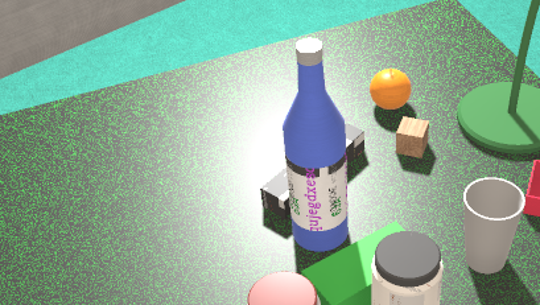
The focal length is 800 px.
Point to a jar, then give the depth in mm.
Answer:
(405, 292), 852 mm

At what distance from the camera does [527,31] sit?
43.87 inches

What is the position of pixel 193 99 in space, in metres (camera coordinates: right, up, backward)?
(-0.125, 0.087, -1.340)

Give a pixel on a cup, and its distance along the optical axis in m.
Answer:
(490, 233), 0.949 m

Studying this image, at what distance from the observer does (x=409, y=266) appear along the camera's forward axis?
854 mm

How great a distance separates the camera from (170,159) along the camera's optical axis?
1.232 meters

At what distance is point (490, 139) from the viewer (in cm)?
117.8

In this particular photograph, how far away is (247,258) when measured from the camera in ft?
3.505

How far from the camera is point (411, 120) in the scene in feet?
3.907

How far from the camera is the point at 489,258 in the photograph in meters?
0.986

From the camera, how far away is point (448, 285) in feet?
3.288
